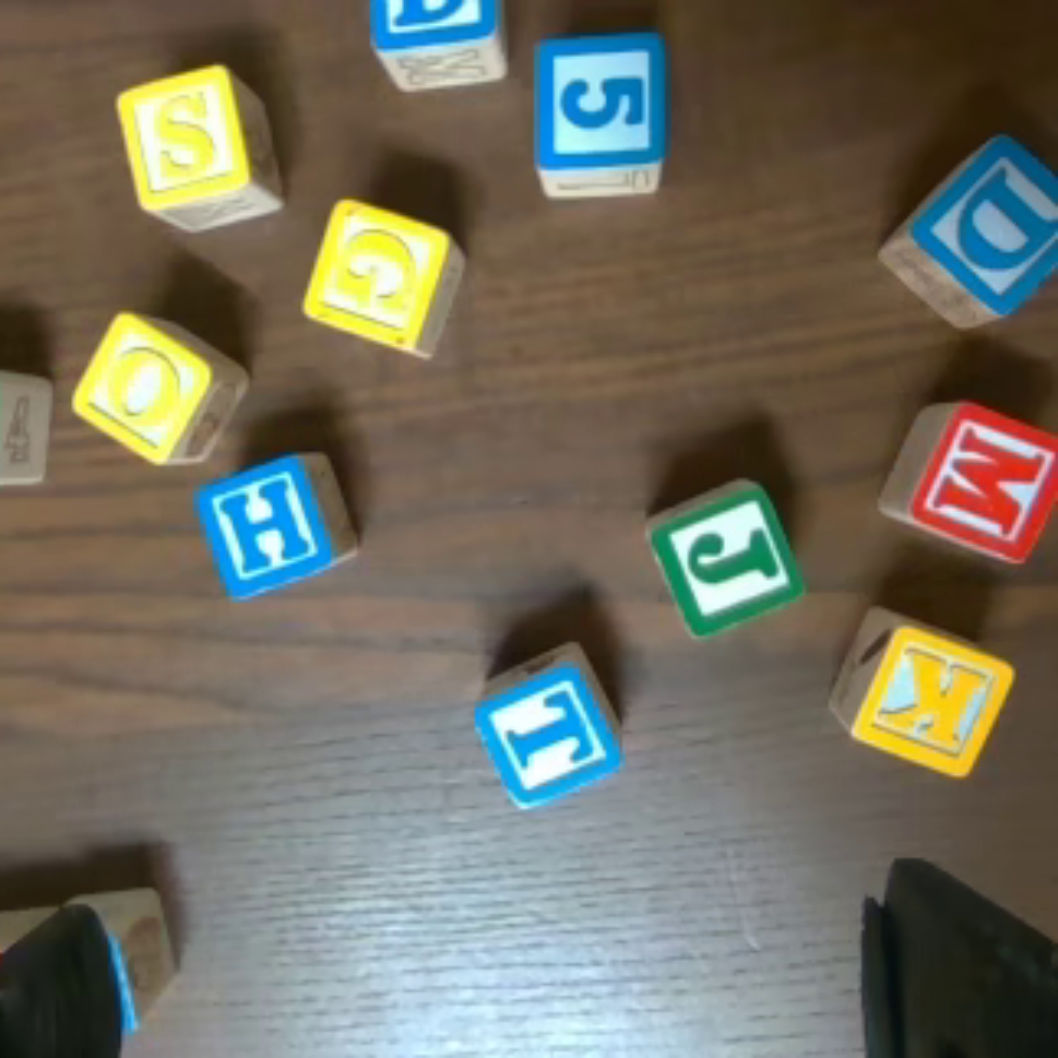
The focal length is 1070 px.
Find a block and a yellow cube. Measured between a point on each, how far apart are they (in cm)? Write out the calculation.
Block: at (1003, 224), depth ≈ 24.1 cm
Yellow cube: at (384, 283), depth ≈ 26.2 cm
Gap across the image ≈ 14.3 cm
Depth gap = 26.2 − 24.1 = 2.1 cm
Distance = √(gap across the image² + depth gap²) = √(14.3² + 2.1²) = 14.5 cm
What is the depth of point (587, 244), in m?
0.28
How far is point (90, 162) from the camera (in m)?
0.30
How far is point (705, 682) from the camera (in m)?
0.29
